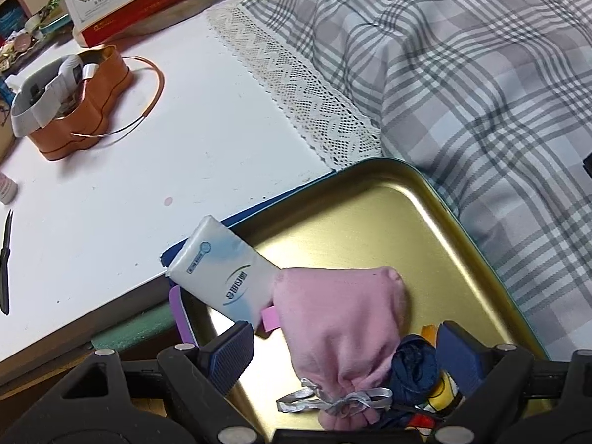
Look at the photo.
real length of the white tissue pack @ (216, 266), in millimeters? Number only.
69
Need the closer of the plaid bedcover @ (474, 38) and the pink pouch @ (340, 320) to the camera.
pink pouch
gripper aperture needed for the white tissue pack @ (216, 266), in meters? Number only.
0.048
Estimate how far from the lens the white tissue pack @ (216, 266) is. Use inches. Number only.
9.0
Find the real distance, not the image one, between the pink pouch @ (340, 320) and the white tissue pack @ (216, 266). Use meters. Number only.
0.087
